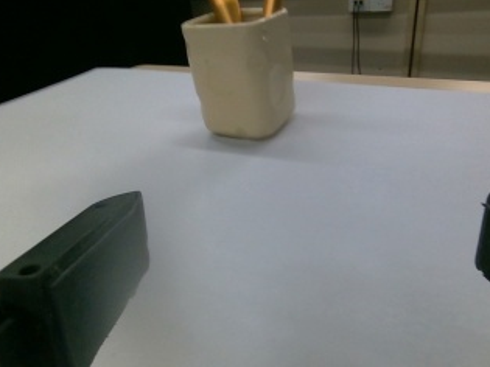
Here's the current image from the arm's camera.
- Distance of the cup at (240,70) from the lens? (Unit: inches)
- 11 in.
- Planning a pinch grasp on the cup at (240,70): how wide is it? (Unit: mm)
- Something like 94 mm.
